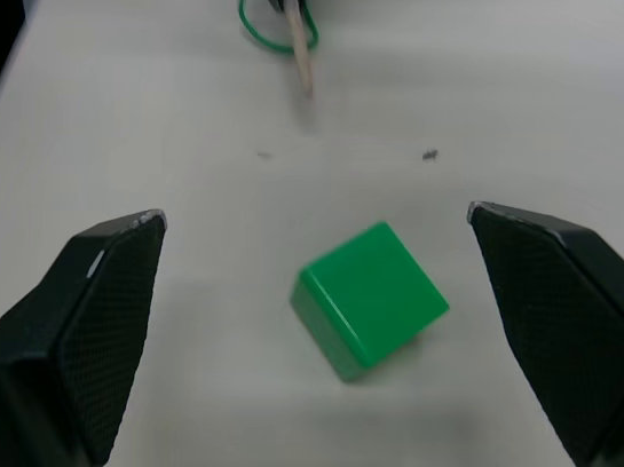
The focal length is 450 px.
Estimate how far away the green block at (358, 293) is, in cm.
10.4
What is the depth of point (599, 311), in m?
0.06
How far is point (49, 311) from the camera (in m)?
0.06
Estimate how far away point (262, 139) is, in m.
0.17
